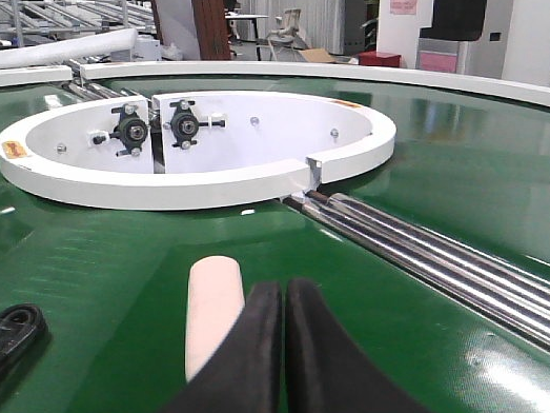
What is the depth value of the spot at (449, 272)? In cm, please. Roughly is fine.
50 centimeters

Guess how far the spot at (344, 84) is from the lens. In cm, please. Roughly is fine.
153 centimeters

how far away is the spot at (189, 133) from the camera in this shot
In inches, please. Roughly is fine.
45 inches

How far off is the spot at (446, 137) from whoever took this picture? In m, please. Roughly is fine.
0.98 meters

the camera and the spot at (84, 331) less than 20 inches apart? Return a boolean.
true

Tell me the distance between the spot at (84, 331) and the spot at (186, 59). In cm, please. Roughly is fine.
198 centimeters

